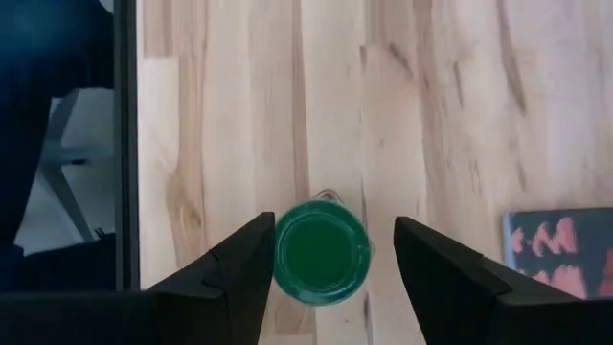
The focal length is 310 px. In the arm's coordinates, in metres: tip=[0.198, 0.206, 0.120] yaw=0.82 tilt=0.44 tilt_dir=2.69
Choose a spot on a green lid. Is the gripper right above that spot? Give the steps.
Green lid: at (321, 251)
Where the gripper would land: (340, 221)
Offset right in the image ≈ -0.009 m
Offset up in the image ≈ -0.012 m
Image right, in the arm's axes = (cos(yaw), sin(yaw)) = (cos(0.82), sin(0.82)) = (0.682, 0.731)
Image up, in the arm's axes = (-sin(yaw), cos(yaw)) = (-0.731, 0.682)
Move = offset right * image right + offset up * image up = -0.009 * (0.682, 0.731) + (-0.012) * (-0.731, 0.682) = (0.003, -0.015) m
Target = tip + move = (0.198, 0.206) + (0.003, -0.015) = (0.201, 0.191) m
Length of the move = sqrt(0.003^2 + (-0.015)^2) = 0.015 m
Lined up (within 0.02 m)? 0.015 < 0.02, so yes
